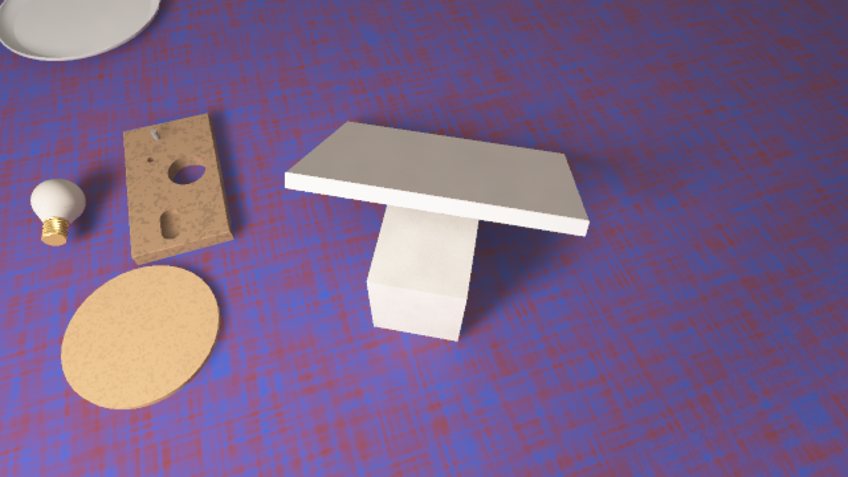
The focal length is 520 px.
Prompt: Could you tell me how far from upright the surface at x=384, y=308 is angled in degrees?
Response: 0

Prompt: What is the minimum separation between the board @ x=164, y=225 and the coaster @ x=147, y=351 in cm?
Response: 0.5

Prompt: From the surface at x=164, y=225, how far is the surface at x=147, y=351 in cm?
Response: 8.9

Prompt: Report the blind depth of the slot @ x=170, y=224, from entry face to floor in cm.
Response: 0.6

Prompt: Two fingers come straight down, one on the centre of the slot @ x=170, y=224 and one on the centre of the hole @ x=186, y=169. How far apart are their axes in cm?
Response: 4.6

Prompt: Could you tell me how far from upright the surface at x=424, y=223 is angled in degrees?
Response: 90

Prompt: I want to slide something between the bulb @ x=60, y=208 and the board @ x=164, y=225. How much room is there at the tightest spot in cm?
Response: 2.6

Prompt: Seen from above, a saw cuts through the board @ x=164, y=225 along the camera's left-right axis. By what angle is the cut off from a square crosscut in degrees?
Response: 21

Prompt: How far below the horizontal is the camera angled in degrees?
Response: 58

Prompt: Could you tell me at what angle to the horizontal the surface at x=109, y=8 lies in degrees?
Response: 0

